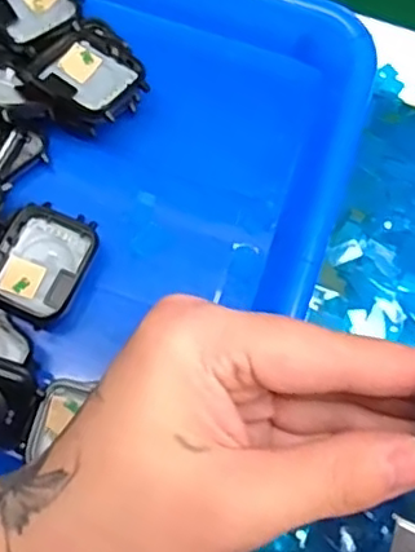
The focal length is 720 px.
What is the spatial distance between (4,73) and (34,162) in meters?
0.045

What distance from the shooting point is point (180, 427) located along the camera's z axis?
191 mm

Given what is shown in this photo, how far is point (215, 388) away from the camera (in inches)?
7.63

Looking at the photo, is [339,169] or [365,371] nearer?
[365,371]

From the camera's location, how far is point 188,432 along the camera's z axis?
19.2 cm

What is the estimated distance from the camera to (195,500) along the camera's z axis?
18.8 centimetres

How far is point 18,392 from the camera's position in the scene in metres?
0.273

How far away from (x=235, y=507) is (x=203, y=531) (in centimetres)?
1.0

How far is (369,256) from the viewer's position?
1.054 feet

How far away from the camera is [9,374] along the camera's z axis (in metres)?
0.273

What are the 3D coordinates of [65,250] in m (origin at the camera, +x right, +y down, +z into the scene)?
(-0.059, -0.011, 0.296)

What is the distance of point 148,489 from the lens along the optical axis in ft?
0.614

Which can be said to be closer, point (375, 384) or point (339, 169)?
point (375, 384)

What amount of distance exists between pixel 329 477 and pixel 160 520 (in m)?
0.045

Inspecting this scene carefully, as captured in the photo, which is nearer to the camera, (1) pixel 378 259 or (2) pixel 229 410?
(2) pixel 229 410

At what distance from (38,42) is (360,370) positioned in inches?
8.09

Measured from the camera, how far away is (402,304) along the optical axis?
12.47 inches

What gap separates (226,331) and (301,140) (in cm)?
15.9

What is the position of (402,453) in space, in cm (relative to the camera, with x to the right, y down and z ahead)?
(5.2, 4.7, 19.7)

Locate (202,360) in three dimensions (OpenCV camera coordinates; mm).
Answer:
(-1, 22, 192)

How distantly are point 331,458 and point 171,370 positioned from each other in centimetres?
4.8
